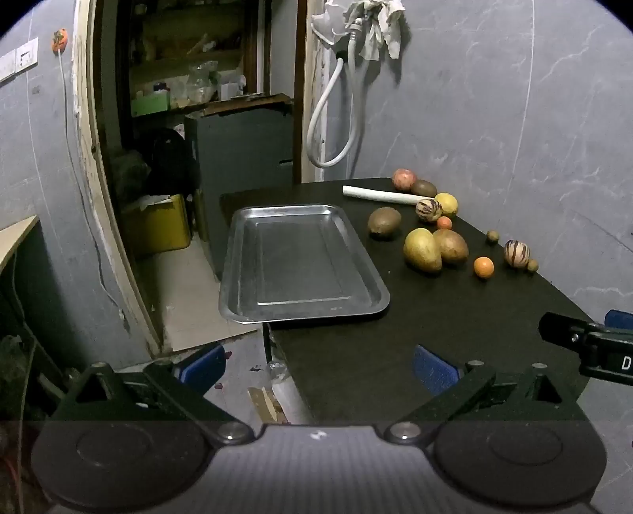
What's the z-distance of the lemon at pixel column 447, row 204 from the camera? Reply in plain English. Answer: Roughly 559 mm from the viewpoint.
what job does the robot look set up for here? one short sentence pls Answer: It looks set up to move the produce on the dark table onto the tray.
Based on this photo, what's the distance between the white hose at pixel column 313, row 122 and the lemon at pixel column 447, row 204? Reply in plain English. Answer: 431 mm or so.
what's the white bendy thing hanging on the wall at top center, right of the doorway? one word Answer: hose
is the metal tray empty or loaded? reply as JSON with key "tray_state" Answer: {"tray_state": "empty"}
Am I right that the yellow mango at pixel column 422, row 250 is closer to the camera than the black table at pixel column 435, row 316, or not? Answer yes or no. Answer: no
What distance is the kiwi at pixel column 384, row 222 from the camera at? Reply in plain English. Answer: Close to 474 mm.
